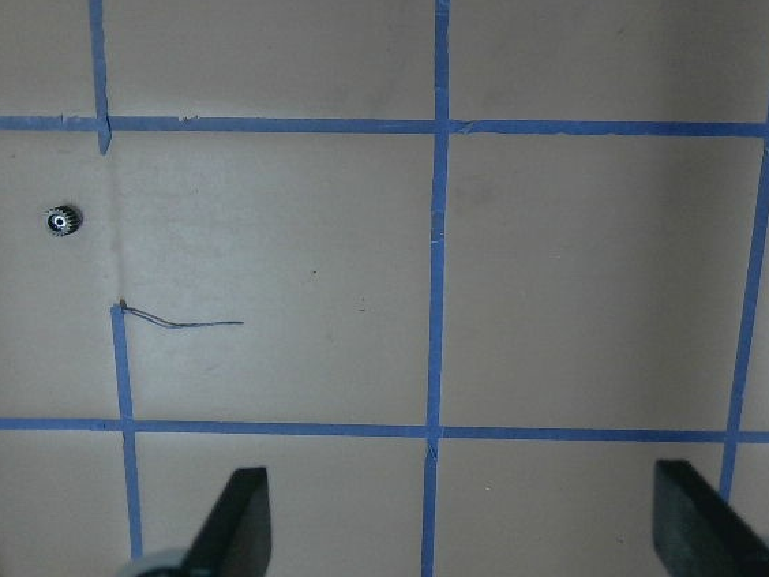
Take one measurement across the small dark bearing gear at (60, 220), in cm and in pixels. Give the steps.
Real span ≈ 2.6 cm
Edges: (47, 225), (80, 214)
Span in the image = √((80 − 47)² + (225 − 214)²) = 35 px
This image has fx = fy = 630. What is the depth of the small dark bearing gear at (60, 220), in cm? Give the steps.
Depth = focal length × real span ÷ span in the image = 630 × 2.6 ÷ 35 = 46.8 cm
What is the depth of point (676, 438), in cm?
50.7
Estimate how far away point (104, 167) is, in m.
0.466
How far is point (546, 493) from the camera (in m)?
0.518
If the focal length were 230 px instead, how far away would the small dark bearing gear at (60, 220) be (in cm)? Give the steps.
Depth = focal length × real span ÷ span in the image = 230 × 2.6 ÷ 35 = 17.1 cm
